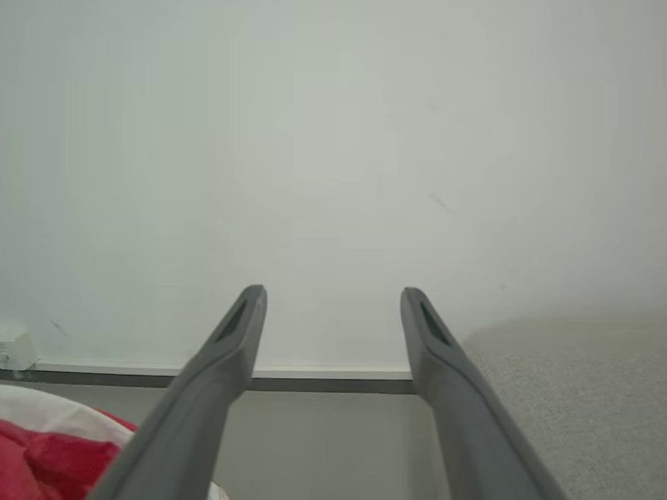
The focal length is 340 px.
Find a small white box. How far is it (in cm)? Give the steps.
Location: (9, 348)
Edges: (4, 328), (20, 370)
Apparent span = sqrt((20 - 4)^2 + (370 - 328)^2) = 45 px
True span ≈ 11.5 cm
Depth = focal length * true span / apparent span = 340 * 11.5 / 45 = 86.9 cm
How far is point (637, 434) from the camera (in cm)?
24.7
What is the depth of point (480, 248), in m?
0.628
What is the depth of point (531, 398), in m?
0.311
